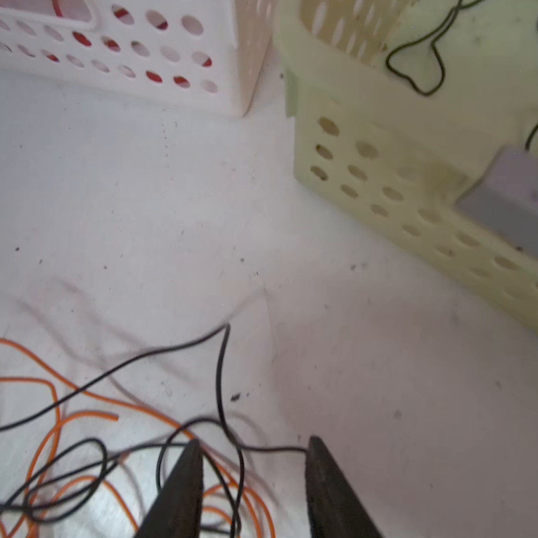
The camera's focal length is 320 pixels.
If the robot turns its camera a little to the left, does the white basket at (177, 48) move toward the middle of the view?
Answer:
Yes.
What sign is the pale green basket at (390, 156)'s horizontal offset from centre if leftward counts as positive, positive or negative?
Answer:
Negative.
